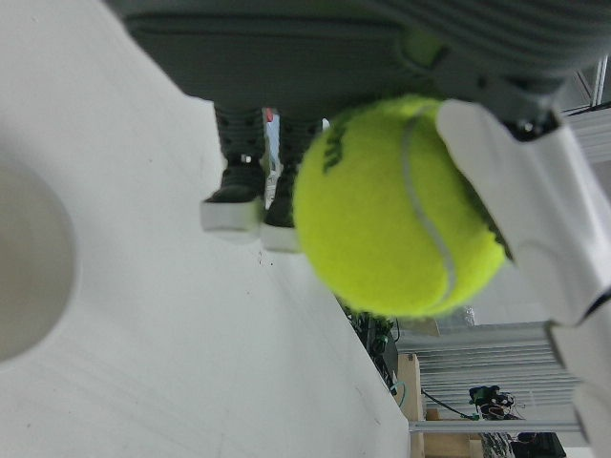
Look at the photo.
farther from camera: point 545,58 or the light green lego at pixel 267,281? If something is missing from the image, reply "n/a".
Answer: n/a
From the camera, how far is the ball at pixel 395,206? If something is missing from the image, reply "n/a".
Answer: The ball at pixel 395,206 sits 3.8 in from the camera.
